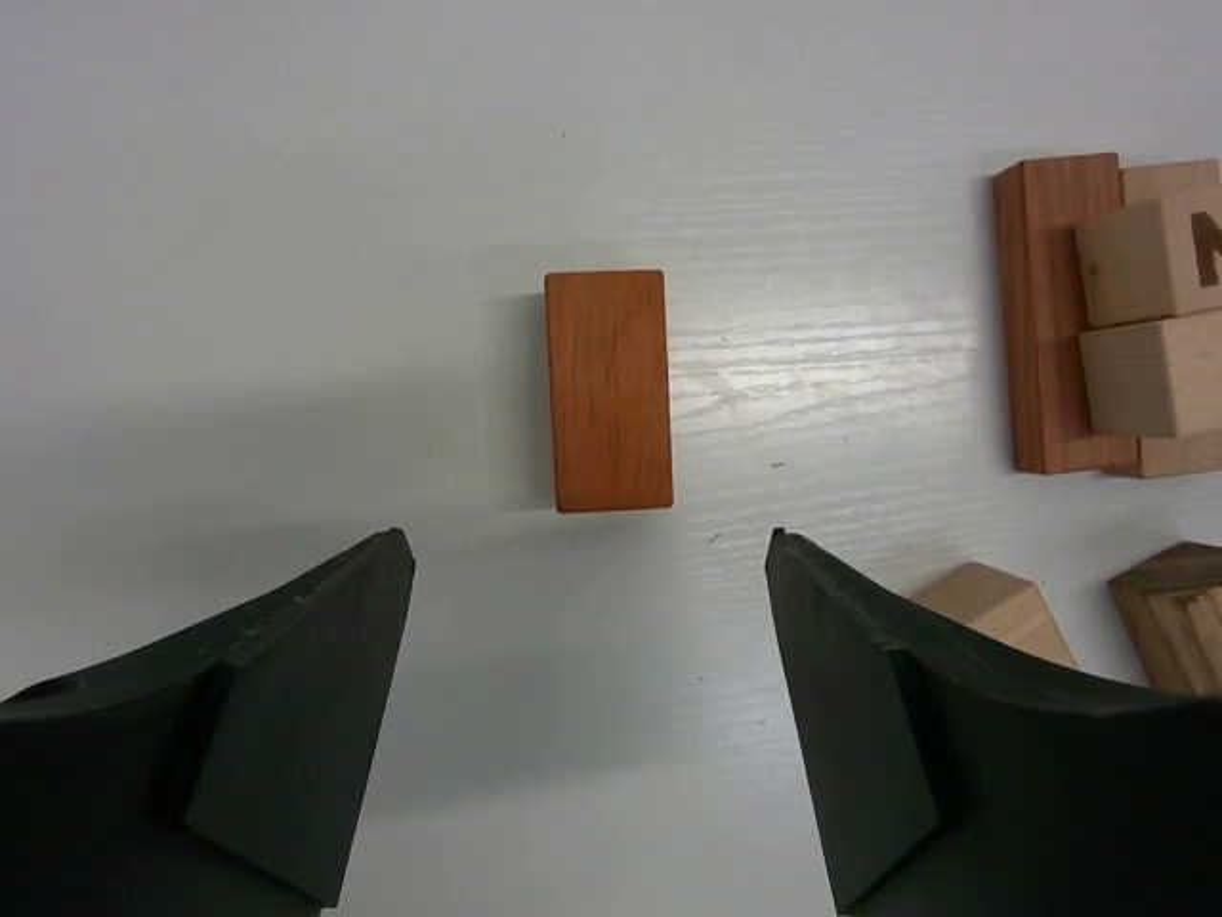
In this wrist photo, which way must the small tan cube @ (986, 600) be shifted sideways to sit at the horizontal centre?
left

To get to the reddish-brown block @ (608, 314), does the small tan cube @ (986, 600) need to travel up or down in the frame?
up

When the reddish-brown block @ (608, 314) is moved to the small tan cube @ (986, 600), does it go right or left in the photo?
right

